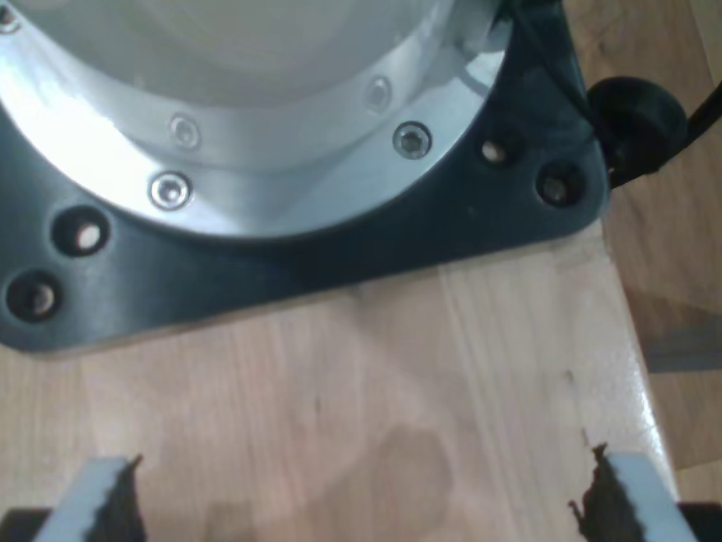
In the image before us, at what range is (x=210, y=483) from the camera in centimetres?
18.1

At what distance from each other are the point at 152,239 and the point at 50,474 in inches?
2.33

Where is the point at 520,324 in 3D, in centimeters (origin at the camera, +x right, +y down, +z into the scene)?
(3.9, 1.3, 19.1)

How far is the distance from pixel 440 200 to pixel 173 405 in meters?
0.078

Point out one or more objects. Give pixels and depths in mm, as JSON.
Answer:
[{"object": "bare wooden table", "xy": [418, 377], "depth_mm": 187}, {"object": "black plate", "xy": [291, 248], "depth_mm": 165}]

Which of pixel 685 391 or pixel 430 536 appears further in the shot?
pixel 685 391

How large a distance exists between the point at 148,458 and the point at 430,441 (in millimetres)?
65

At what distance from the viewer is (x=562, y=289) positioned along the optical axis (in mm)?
192

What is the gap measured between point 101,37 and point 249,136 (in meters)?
0.031

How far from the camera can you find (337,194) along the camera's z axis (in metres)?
0.160

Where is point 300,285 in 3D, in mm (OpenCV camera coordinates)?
(-13, 3, 164)

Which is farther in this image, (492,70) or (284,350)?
(284,350)

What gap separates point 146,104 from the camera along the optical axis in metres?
0.108

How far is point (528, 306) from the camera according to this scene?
0.191 meters

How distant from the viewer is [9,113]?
0.550ft

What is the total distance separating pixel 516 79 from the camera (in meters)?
0.172

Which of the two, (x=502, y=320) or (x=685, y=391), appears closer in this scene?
(x=502, y=320)

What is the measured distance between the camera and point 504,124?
6.74 inches
